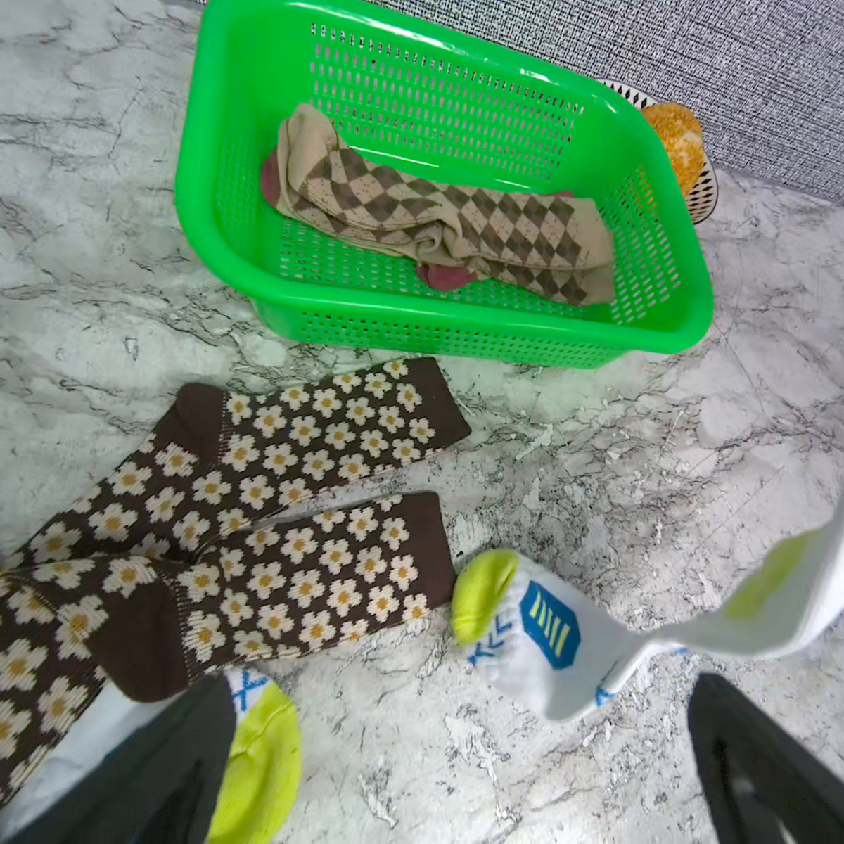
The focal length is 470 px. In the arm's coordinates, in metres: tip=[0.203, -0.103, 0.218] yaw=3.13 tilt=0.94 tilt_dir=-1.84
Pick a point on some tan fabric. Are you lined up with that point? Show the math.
Tan fabric: at (533, 241)
Spot straight below the gripper: (332, 672)
Gap right in the image ≈ 0.138 m
Gap up in the image ≈ 0.321 m
Image right, in the arm's axes = (cos(yaw), sin(yaw)) = (cos(3.13), sin(3.13)) = (-1.000, 0.012)
Image up, in the arm's axes = (-sin(yaw), cos(yaw)) = (-0.012, -1.000)
Move = gap right * image right + gap up * image up = 0.138 * (-1.000, 0.012) + 0.321 * (-0.012, -1.000) = (-0.142, -0.319) m
Target = tip + move = (0.203, -0.103) + (-0.142, -0.319) = (0.061, -0.422) m
Distance to move = sqrt((-0.142)^2 + (-0.319)^2) = 0.349 m
Lined up (within 0.02 m)? 0.349 >= 0.02, so no
